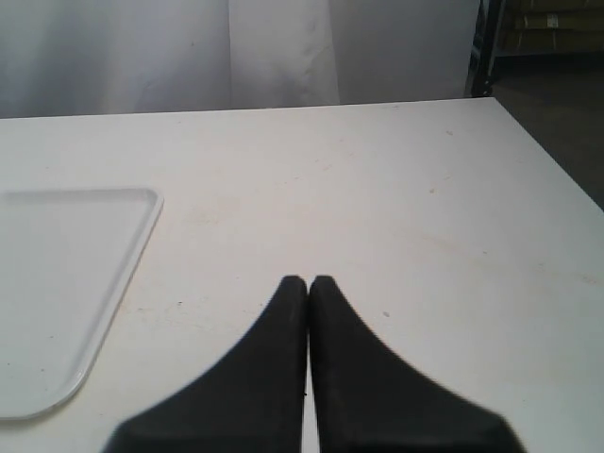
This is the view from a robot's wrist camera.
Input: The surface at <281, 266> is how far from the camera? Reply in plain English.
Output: The distance between the lens and the surface at <281, 266> is 40.3 cm.
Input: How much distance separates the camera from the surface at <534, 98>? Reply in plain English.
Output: The distance between the camera and the surface at <534, 98> comes out to 266.4 cm.
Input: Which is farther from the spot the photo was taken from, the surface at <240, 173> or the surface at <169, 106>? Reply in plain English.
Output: Between the surface at <240, 173> and the surface at <169, 106>, the greater distance from the camera belongs to the surface at <169, 106>.
